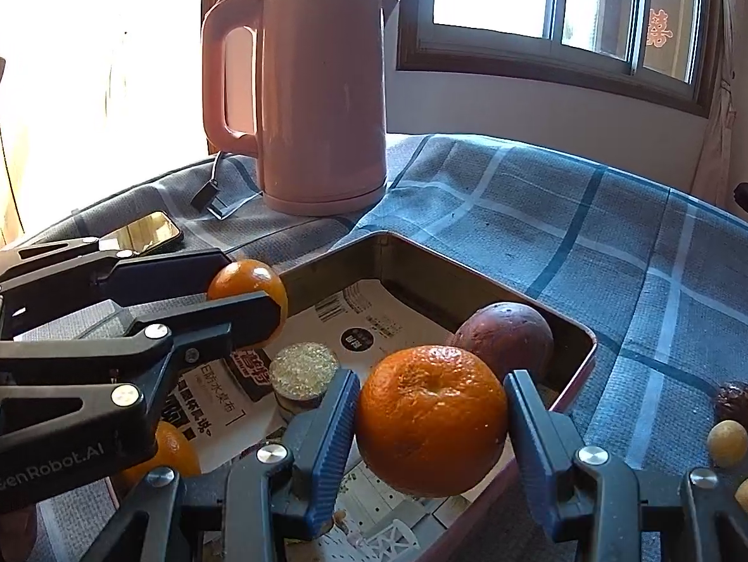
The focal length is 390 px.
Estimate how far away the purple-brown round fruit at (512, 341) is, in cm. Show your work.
Real size ≈ 4.1 cm
Edge pixels: (473, 314), (547, 366)
Size in pixels = √((547 - 473)² + (366 - 314)²) = 90 px
Distance from the camera = focal length × real size / size in pixels = 390 × 4.1 / 90 = 17.8 cm
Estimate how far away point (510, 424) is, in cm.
10.3
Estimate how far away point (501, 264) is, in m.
0.307
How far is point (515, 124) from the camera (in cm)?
125.8
